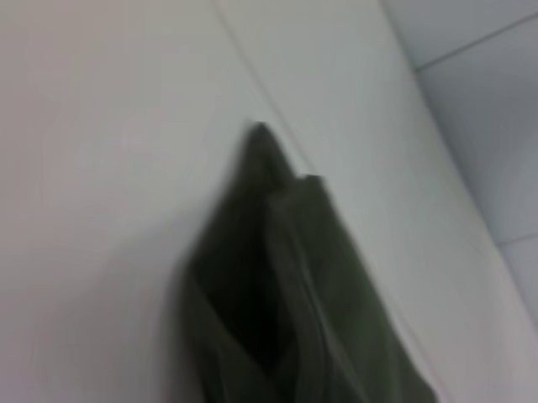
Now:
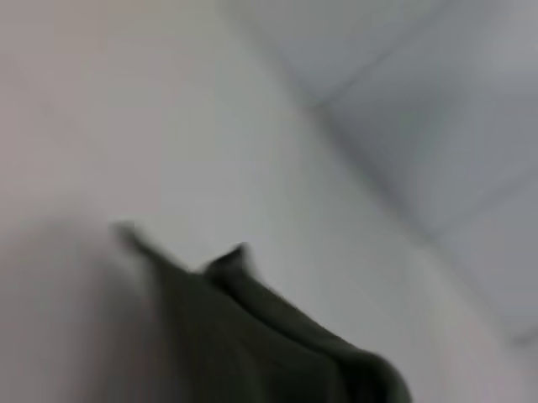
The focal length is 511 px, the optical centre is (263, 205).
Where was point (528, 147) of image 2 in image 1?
out of view
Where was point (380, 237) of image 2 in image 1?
[441, 214]
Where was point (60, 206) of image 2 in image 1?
[160, 34]
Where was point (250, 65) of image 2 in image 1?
out of view
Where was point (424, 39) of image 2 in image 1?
out of view
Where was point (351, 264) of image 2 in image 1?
[412, 227]
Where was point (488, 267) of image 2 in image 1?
[532, 283]
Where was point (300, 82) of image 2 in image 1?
[404, 31]
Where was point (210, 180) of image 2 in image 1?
[304, 83]
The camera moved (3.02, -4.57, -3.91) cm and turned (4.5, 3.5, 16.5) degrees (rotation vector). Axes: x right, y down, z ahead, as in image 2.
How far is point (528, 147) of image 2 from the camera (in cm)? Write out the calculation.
In image 1: out of view, so can't triangulate
Depth by eye ≈ 93.2 cm
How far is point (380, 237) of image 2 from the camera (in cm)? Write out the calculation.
In image 1: (441, 214)
Lens distortion: small
Without the rotation = (441, 214) rotated by (-4.5, -3.5, -16.5) degrees = (408, 207)
Parallax in y = 207 − 237 = -30 px
Pixels from centre = 207 − 205 = 2 px
Depth = (focal length × move down − pixels from centre × move ahead) / parallax = (511 × (-4.57) − 2 × (-3.91)) / (-30) = (-2335.27 − (-7.82)) / (-30) = -2327.45 / (-30) = 77.6 cm
